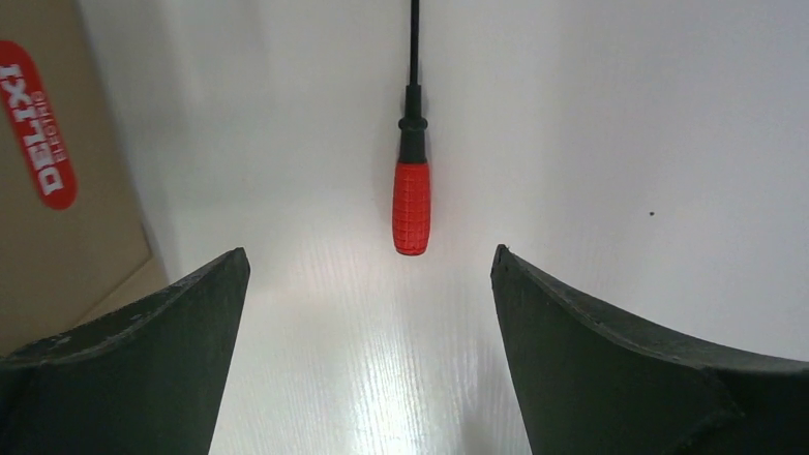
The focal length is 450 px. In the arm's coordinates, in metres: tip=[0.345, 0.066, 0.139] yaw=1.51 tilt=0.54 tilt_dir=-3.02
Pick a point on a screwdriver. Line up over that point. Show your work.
Screwdriver: at (411, 199)
Where the gripper would land: (392, 161)
Gap right in the image ≈ 0.012 m
Gap up in the image ≈ -0.016 m
Image right, in the arm's axes = (cos(yaw), sin(yaw)) = (cos(1.51), sin(1.51)) = (0.061, 0.998)
Image up, in the arm's axes = (-sin(yaw), cos(yaw)) = (-0.998, 0.061)
Move = gap right · image right + gap up · image up = 0.012 · (0.061, 0.998) + (-0.016) · (-0.998, 0.061) = (0.017, 0.011) m
Goal = tip + move = (0.345, 0.066) + (0.017, 0.011) = (0.362, 0.077) m
Length of the move = √(0.017² + 0.011²) = 0.02025 m
Lined up before the move (within 0.02 m)? 0.02025 ≥ 0.02, so no
